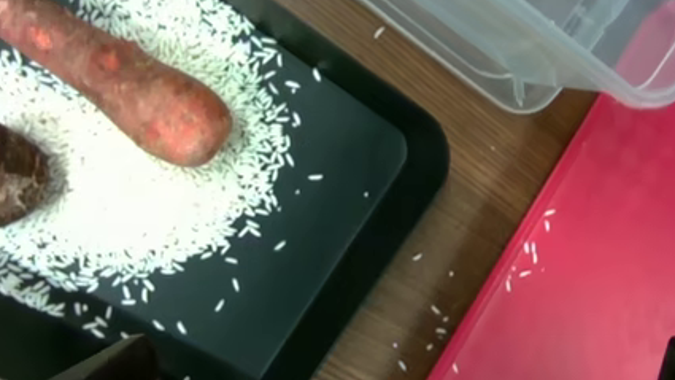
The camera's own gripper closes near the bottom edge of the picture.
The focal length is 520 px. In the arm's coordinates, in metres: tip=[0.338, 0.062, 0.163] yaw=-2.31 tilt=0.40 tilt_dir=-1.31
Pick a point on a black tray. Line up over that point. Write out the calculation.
Black tray: at (366, 188)
Where the gripper would land: (336, 206)
Offset right in the image ≈ 0.016 m
Offset up in the image ≈ 0.009 m
Image right, in the arm's axes = (cos(yaw), sin(yaw)) = (cos(-2.31), sin(-2.31)) = (-0.674, -0.739)
Image up, in the arm's axes = (-sin(yaw), cos(yaw)) = (0.739, -0.674)
Move = offset right × image right + offset up × image up = 0.016 × (-0.674, -0.739) + 0.009 × (0.739, -0.674) = (-0.004, -0.018) m
Goal = tip + move = (0.338, 0.062) + (-0.004, -0.018) = (0.334, 0.044) m
Length of the move = √((-0.004)² + (-0.018)²) = 0.018 m
Lined up to begin with (within 0.02 m)? 0.018 < 0.02, so yes
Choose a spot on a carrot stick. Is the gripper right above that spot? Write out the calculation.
Carrot stick: at (80, 45)
Where the gripper would land: (336, 206)
Offset right in the image ≈ -0.101 m
Offset up in the image ≈ 0.071 m
Image right, in the arm's axes = (cos(yaw), sin(yaw)) = (cos(-2.31), sin(-2.31)) = (-0.674, -0.739)
Image up, in the arm's axes = (-sin(yaw), cos(yaw)) = (0.739, -0.674)
Move = offset right × image right + offset up × image up = -0.101 × (-0.674, -0.739) + 0.071 × (0.739, -0.674) = (0.121, 0.027) m
Goal = tip + move = (0.338, 0.062) + (0.121, 0.027) = (0.459, 0.089) m
Length of the move = √(0.121² + 0.027²) = 0.124 m
Lined up (within 0.02 m)? 0.124 ≥ 0.02, so no
